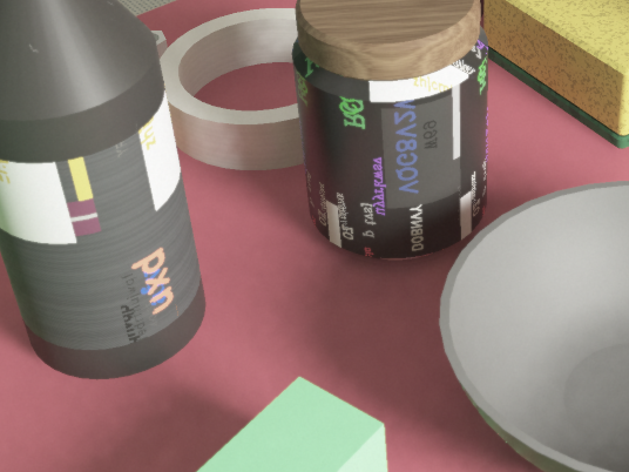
Prompt: does the camera sit more than 700 mm from the sponge at pixel 602,42
Response: no

Prompt: Is the bottle at pixel 78,162 nearer the camera than the spot at 489,188 is?
Response: yes

Prompt: Pick the farther one: the spot at 413,364 or the spot at 100,8.
Response: spot at 413,364

Prompt: how about the jar at pixel 392,106, is it farther than 190 mm from the camera
Response: yes

Prompt: How much distance separates the camera from the spot at 421,191, in mm? Just the number.
Response: 444

Prompt: Give me the direct distance from the bottle at pixel 78,162 to the jar at pixel 392,106. Report lengths in mm. Just the number.
Response: 110

Prompt: How far does the spot at 391,12 lie from the point of view of this shot, in mm? Just the number.
Response: 424

Prompt: distance from the sponge at pixel 602,42 to the spot at 421,191, in mm? Just the number.
Response: 120

